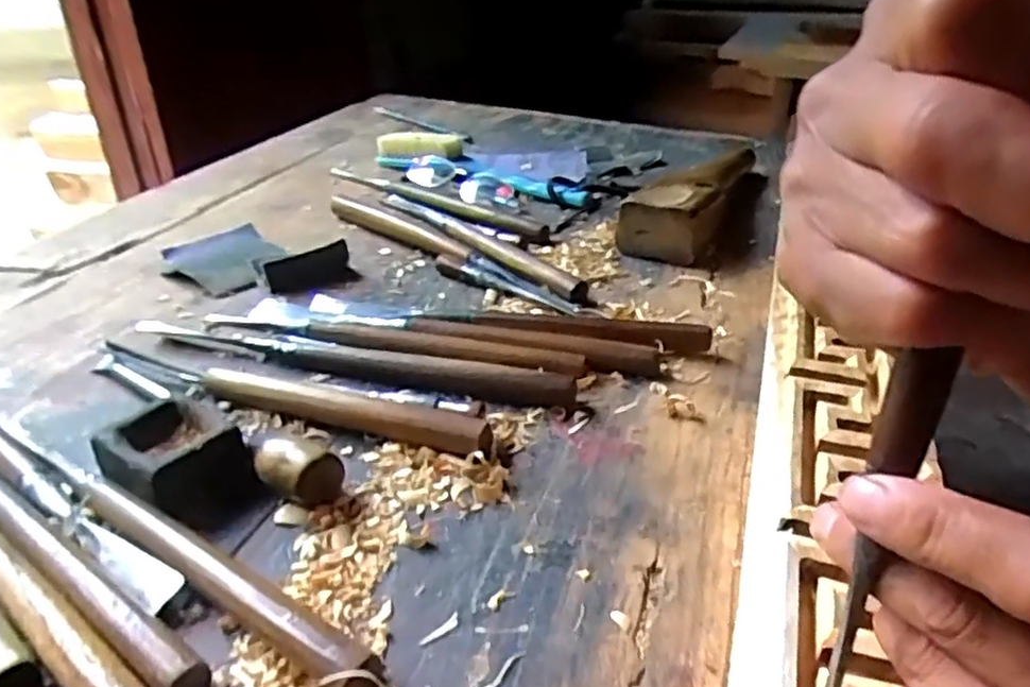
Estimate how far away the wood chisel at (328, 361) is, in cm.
42.4
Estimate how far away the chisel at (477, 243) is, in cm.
57.7
